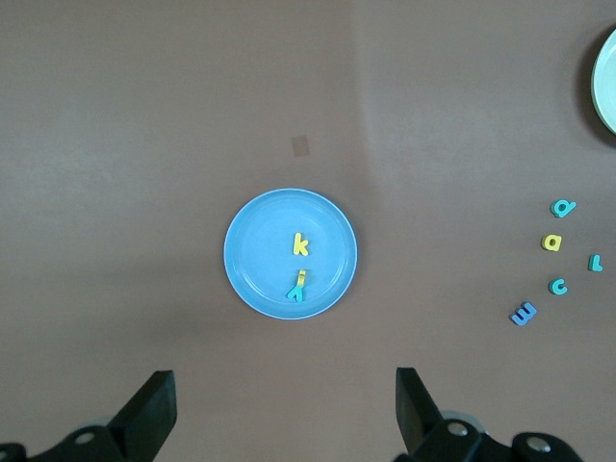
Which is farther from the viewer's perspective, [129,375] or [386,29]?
[129,375]

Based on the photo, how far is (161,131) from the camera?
55.8cm

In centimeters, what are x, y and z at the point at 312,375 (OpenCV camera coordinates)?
(0.2, 22.7, 60.0)

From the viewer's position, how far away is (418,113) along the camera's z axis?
0.560 m

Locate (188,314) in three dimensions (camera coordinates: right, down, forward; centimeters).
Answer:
(-19.4, 12.5, 58.7)

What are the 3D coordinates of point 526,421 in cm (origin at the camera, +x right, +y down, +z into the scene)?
(35.8, 30.8, 61.2)

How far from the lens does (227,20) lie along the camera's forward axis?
1.780 feet

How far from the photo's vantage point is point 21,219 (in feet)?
1.866

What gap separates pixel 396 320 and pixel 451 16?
0.467 m

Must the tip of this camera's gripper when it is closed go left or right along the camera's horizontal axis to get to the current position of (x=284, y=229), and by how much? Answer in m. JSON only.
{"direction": "left", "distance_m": 0.030}

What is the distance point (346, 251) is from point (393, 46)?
0.313m

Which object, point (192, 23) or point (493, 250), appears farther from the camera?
point (493, 250)

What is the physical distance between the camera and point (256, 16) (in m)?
0.543

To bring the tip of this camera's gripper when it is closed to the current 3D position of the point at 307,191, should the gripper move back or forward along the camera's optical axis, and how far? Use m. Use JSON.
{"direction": "forward", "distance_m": 0.382}

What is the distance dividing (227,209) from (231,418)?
34.0cm

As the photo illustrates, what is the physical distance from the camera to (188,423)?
1.986 ft

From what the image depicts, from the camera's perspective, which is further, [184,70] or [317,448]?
[317,448]

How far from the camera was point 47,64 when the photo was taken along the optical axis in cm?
54.6

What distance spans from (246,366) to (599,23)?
74.6 centimetres

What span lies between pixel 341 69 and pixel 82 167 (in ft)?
1.371

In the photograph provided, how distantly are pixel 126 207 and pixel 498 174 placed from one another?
573 mm

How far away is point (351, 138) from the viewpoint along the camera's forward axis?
0.563m

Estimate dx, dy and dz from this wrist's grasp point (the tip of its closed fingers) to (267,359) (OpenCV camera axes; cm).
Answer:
(-6.0, 13.7, 43.2)

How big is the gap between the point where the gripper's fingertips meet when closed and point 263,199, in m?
0.411

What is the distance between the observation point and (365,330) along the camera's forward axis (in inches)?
23.36
